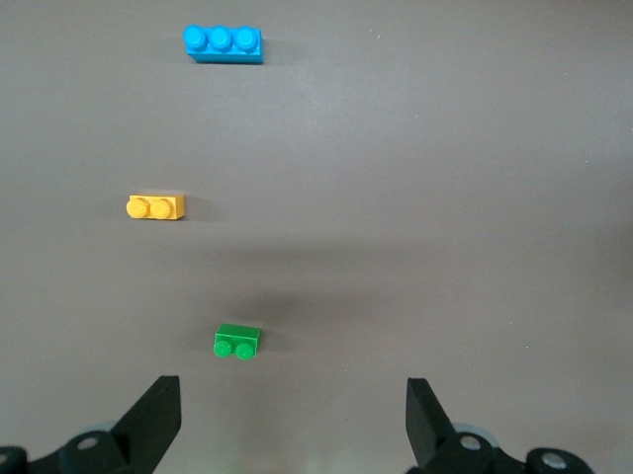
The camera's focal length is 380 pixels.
If this image were projected onto a see-through screen, is the yellow block at x=156, y=207 on the right or left for viewers on the projector's side?
A) right
B) left
Answer: B)
If the camera pans left, does the yellow block at x=156, y=207 leave the frame later or earlier than whatever is at the centre right now?
A) later
B) earlier
Answer: A)
